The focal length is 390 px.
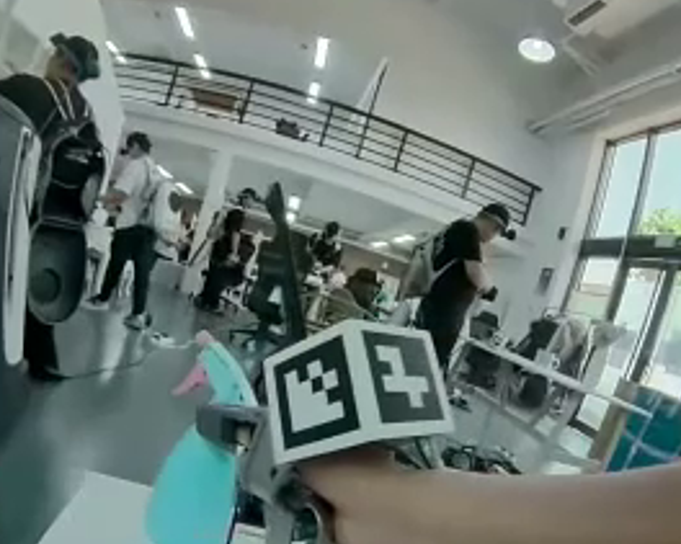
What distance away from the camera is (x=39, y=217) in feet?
4.370

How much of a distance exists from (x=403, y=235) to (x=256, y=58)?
3.567m

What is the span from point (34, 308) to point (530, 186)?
256.77 inches

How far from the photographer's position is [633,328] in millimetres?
4263

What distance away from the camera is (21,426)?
41.58 inches

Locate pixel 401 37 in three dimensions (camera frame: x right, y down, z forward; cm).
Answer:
(94.1, -355.7, 576.2)

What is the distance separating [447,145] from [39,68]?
5179mm

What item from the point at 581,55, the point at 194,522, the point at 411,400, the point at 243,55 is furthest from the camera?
the point at 243,55

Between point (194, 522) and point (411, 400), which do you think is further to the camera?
point (194, 522)

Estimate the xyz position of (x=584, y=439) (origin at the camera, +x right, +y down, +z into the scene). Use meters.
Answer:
(2.823, 1.746, 3.822)

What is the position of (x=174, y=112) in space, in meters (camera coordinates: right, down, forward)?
(-2.298, -2.381, 5.331)

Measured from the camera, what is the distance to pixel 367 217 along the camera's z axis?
6.152 meters

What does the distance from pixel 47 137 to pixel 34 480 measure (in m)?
1.183

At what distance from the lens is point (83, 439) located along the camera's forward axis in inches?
45.25

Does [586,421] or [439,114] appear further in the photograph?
[439,114]

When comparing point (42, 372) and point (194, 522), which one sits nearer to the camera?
point (194, 522)

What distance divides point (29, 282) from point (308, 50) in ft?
18.679

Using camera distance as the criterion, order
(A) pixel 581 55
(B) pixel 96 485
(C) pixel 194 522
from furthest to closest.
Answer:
(A) pixel 581 55 > (B) pixel 96 485 > (C) pixel 194 522

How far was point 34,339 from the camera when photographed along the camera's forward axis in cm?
147.6

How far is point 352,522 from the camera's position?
197mm

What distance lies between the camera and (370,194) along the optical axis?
19.106 feet

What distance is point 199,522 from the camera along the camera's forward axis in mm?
295

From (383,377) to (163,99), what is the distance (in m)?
6.569
